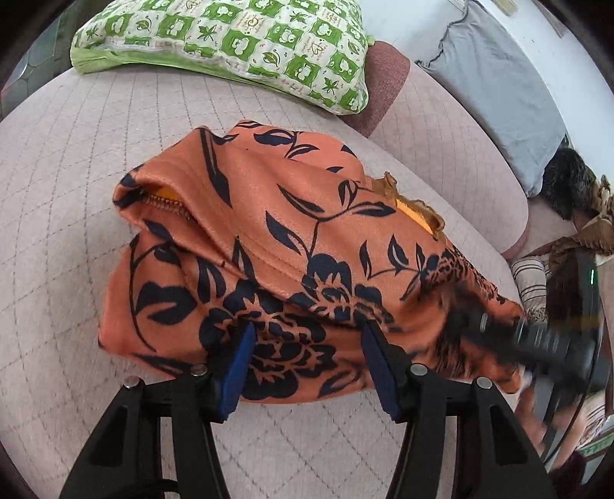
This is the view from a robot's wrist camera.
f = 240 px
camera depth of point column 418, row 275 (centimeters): 15
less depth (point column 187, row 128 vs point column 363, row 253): point column 363, row 253
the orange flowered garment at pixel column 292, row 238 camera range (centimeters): 12
